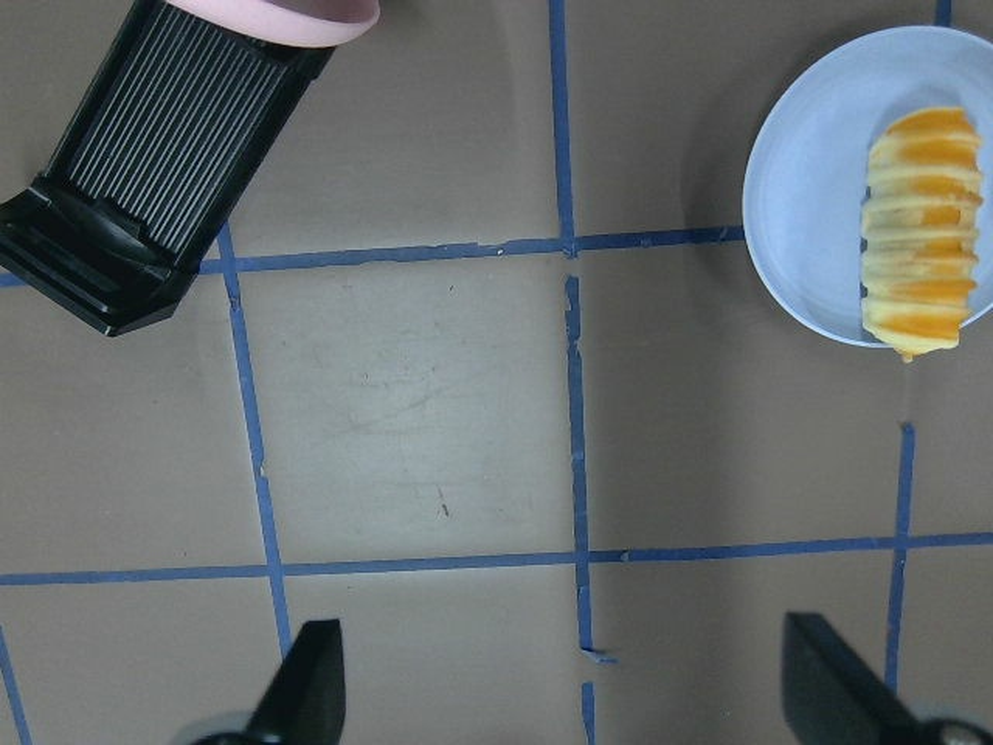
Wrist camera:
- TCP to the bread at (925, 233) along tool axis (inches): 11.5
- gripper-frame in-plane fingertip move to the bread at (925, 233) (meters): right by 0.243, then up by 0.112
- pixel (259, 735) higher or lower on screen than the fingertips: lower
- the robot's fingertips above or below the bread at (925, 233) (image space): below
